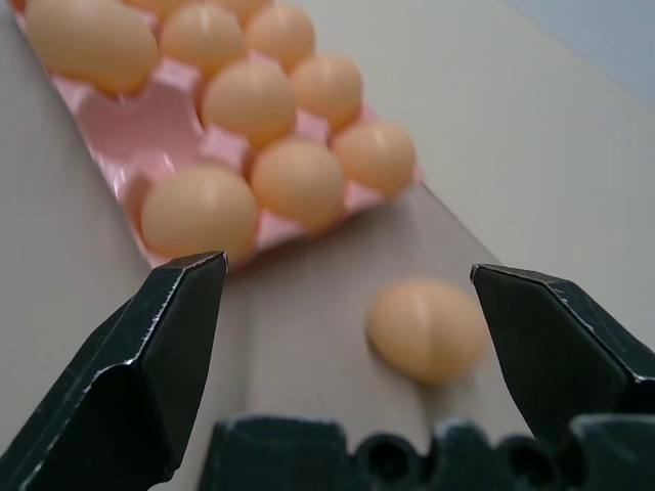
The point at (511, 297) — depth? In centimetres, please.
8.6 centimetres
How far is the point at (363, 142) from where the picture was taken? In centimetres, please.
19.5 centimetres
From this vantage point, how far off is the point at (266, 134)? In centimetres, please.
19.1 centimetres
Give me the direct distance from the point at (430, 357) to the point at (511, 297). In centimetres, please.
7.4 centimetres
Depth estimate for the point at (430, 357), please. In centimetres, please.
15.3 centimetres
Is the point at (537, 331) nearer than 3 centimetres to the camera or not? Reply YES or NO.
NO
